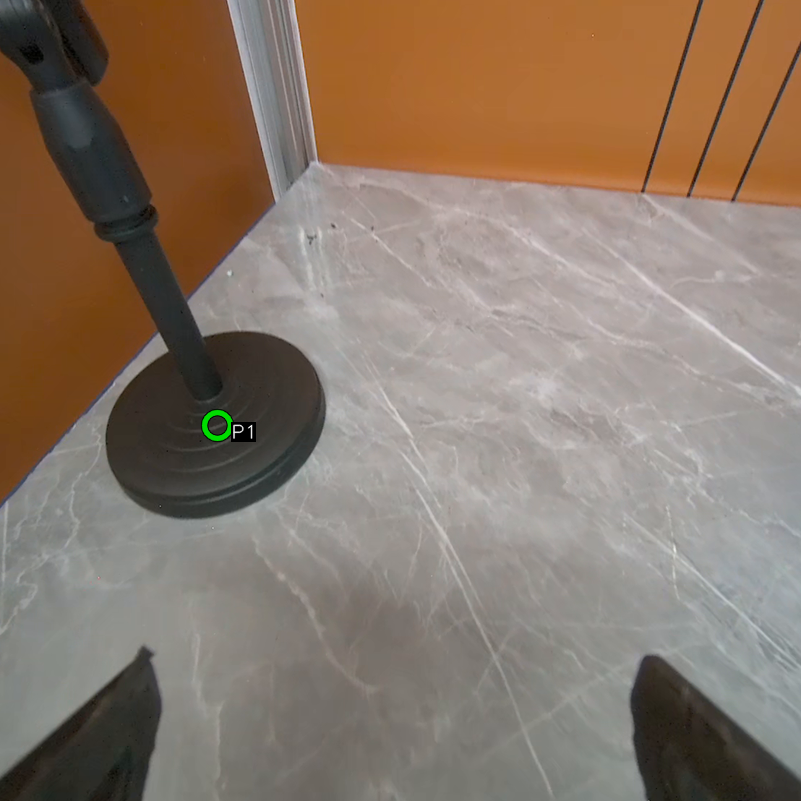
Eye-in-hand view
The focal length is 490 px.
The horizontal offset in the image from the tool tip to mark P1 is 0.092 m left.
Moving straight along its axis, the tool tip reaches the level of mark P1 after 0.150 m.
